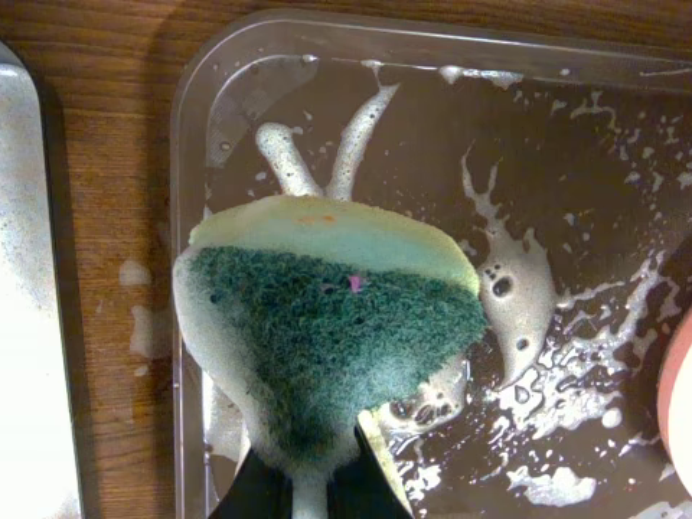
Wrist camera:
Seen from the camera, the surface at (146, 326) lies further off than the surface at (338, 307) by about 5.4in.
